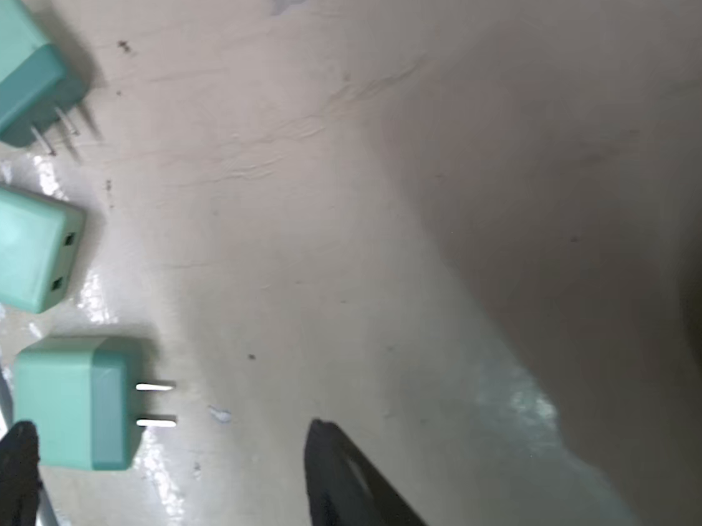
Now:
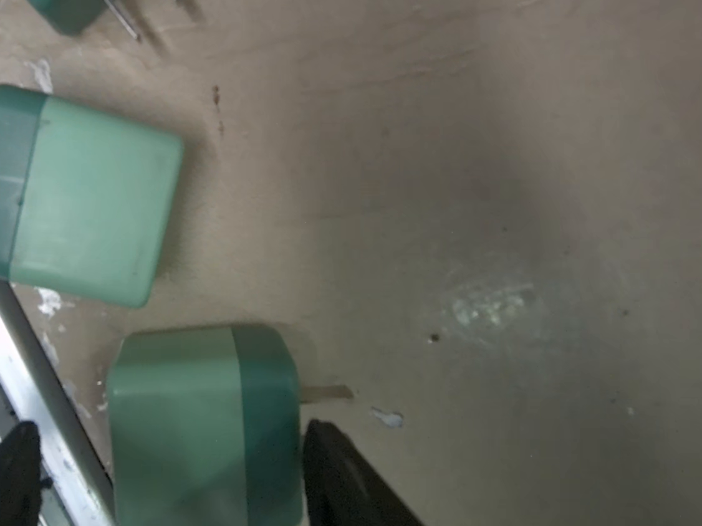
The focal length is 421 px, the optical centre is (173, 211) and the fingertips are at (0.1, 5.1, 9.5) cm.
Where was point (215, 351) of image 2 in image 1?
[80, 347]
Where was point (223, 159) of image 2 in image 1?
[112, 225]
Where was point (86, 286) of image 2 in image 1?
[6, 297]
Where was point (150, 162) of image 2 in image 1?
[46, 225]
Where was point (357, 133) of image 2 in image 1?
[197, 213]
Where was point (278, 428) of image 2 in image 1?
[112, 399]
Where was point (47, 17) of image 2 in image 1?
[1, 141]
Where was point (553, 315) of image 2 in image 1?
[337, 348]
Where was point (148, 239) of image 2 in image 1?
[41, 270]
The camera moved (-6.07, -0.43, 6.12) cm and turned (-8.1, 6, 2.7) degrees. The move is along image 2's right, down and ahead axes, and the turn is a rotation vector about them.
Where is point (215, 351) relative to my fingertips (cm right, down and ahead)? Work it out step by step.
Same point in image 1: (80, 347)
Lens distortion: small
Without the rotation = (80, 347) rotated by (8.1, -6, -2.7) degrees = (42, 292)
Disparity in x = 42 - 215 = -173 px
Pixels from centre = 42 - 173 = -131 px
Depth = (focal length * move right - pixels from centre * move ahead) / disparity = (421 * (-6.07) - (-131) * 6.12) / (-173) = (-2555.47 - (-801.72)) / (-173) = -1753.75 / (-173) = 10.1 cm
Right of the camera ~ 1.0 cm
Down from the camera ~ 3.2 cm
From the fingertips = (right, down, depth) - fingertips = (1.0, 3.2, 10.1) - (0.1, 5.1, 9.5) = (0.9, -1.9, 0.6) cm
Between the fingers? maybe
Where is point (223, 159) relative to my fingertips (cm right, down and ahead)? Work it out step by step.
Same point in image 1: (112, 225)
Lens distortion: small
Without the rotation = (112, 225) rotated by (8.1, -6, -2.7) degrees = (65, 169)
Disparity in x = 65 - 223 = -158 px
Pixels from centre = 65 - 173 = -108 px
Depth = (focal length * move right - pixels from centre * move ahead) / disparity = (421 * (-6.07) - (-108) * 6.12) / (-158) = (-2555.47 - (-660.96)) / (-158) = -1894.51 / (-158) = 12.0 cm
Right of the camera = (x - centre x) * depth / focal length = (223 - 173) * 12.0 / 421 = 1.4 cm
Down from the camera = (y - centre y) * depth / focal length = (159 - 211) * 12.0 / 421 = -1.5 cm
From the fingertips = (right, down, depth) - fingertips = (1.4, -1.5, 12.0) - (0.1, 5.1, 9.5) = (1.3, -6.6, 2.5) cm
Between the fingers? no
